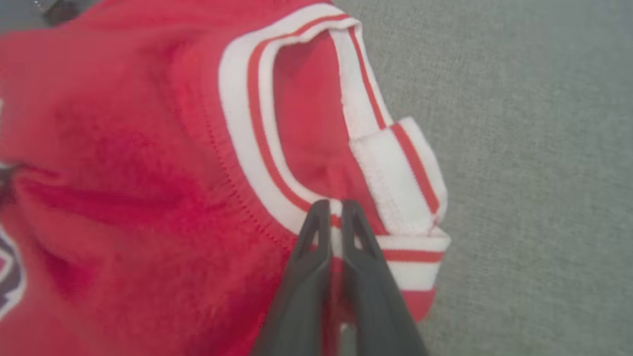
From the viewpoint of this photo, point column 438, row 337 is 4.2 in away.
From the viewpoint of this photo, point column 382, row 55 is 6.0 in away.
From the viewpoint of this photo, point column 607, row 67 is 6.0 in away.
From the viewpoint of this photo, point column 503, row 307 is 4.3 in away.
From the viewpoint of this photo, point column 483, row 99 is 5.6 in away.
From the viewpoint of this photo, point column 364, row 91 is 5.3 in away.
